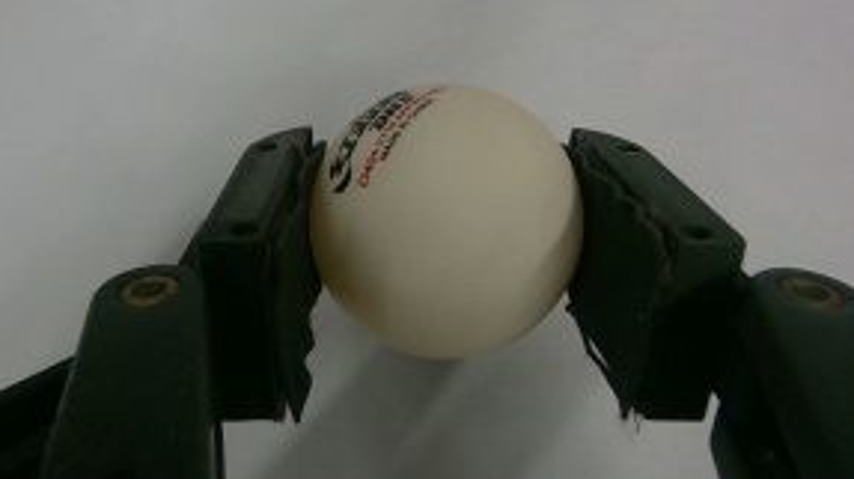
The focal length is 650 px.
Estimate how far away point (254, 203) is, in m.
0.076
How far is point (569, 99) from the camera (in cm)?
14.6
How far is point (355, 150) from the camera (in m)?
0.081
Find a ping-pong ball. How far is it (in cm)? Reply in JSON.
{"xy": [444, 194], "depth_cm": 7.4}
